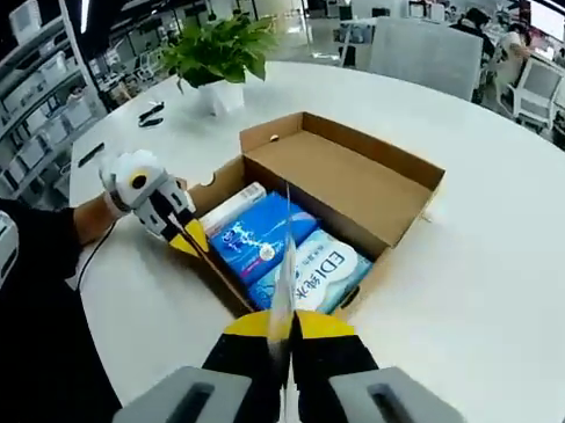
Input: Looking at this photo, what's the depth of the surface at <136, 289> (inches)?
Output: I'd estimate 14.6in.
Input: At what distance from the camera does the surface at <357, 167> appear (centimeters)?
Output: Maybe 37.5cm.
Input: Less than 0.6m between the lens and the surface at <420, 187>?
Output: Yes.
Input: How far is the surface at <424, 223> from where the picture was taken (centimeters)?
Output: 36.2cm.
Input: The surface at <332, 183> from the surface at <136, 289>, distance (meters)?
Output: Straight line: 0.383m.
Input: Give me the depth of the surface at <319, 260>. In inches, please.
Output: The camera is 11.3in from the surface at <319, 260>.
